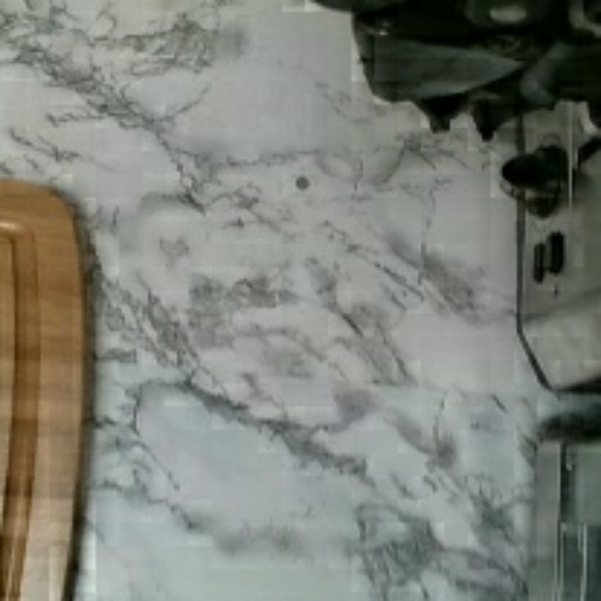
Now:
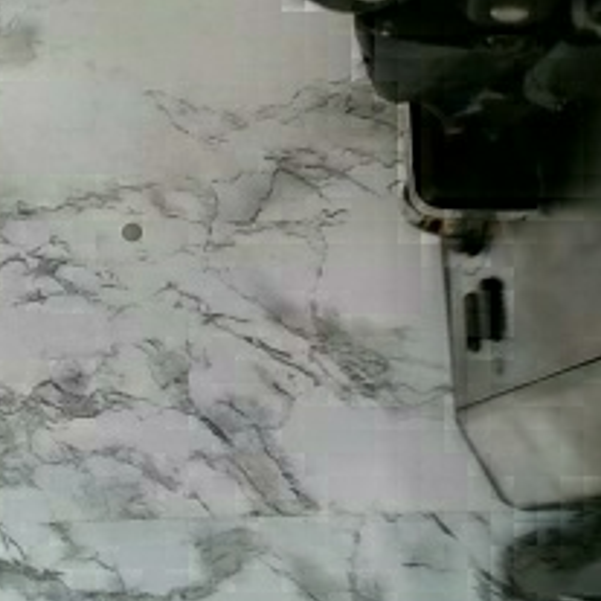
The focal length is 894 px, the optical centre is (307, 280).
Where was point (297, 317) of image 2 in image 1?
[411, 253]
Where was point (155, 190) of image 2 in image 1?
[320, 155]
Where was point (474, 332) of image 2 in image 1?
[540, 269]
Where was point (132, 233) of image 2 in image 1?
[302, 184]
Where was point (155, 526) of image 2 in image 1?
[309, 383]
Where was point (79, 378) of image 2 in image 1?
[264, 281]
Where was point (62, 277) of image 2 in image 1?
[255, 211]
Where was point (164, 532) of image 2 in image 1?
[314, 387]
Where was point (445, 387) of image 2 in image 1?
[510, 311]
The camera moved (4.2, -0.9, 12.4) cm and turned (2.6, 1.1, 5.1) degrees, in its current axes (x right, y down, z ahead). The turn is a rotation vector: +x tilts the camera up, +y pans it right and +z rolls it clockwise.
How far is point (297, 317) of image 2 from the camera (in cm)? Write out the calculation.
Match in image 1: (411, 253)
Lens distortion: small
With the camera's turn undone = (411, 253) rotated by (-2.6, -1.1, -5.1) degrees = (393, 285)
Shift in x = 393 - 297 = 96 px
Pixels from centre = 393 - 307 = 86 px
Depth = (focal length * move right - pixels from centre * move ahead) / shift = (894 * 4.2 - 86 * 12.4) / 96 = (3754.8 - 1066.4) / 96 = 2688.4 / 96 = 28.0 cm
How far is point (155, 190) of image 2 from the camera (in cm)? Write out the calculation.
Match in image 1: (320, 155)
Lens distortion: small
With the camera's turn undone = (320, 155) rotated by (-2.6, -1.1, -5.1) degrees = (294, 196)
Shift in x = 294 - 155 = 139 px
Pixels from centre = 294 - 307 = -13 px
Depth = (focal length * move right - pixels from centre * move ahead) / shift = (894 * 4.2 - (-13) * 12.4) / 139 = (3754.8 - (-161.2)) / 139 = 3916 / 139 = 28.2 cm
